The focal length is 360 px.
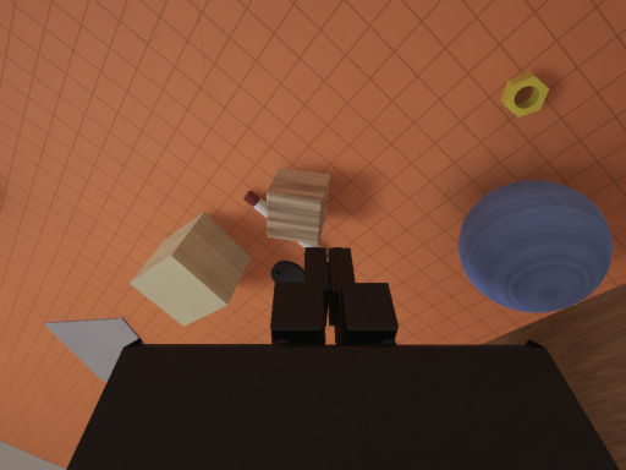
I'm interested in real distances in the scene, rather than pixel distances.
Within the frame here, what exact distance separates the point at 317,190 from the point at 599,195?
0.504 ft

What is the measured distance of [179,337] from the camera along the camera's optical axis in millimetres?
355

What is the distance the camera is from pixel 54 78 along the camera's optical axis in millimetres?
212

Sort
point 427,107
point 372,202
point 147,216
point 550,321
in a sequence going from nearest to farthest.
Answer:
point 427,107 → point 372,202 → point 147,216 → point 550,321

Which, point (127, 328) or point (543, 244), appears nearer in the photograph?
point (543, 244)

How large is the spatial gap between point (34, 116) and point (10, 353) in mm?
363

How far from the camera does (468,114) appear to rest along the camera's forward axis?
0.601ft

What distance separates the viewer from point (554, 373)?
0.335 ft

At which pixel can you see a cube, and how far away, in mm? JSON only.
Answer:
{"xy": [297, 206], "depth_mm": 198}

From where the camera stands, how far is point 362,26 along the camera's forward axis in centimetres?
16.8

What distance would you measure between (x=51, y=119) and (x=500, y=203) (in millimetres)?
268

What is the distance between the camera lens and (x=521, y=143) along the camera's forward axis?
0.614ft

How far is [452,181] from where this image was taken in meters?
0.207

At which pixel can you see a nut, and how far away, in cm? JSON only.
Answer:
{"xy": [528, 103], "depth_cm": 17.1}

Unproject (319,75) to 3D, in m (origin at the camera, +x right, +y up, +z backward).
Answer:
(0.003, 0.082, -0.185)

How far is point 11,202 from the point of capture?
0.926 feet

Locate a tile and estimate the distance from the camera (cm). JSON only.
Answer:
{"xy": [95, 340], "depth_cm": 38.4}

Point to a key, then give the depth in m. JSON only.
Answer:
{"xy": [287, 272], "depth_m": 0.270}

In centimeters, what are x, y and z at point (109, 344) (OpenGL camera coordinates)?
(-21.7, -11.7, -38.4)

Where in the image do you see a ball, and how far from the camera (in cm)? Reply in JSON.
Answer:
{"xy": [536, 246], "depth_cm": 15.5}

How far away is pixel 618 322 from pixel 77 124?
66.1cm

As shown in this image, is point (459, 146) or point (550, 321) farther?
point (550, 321)
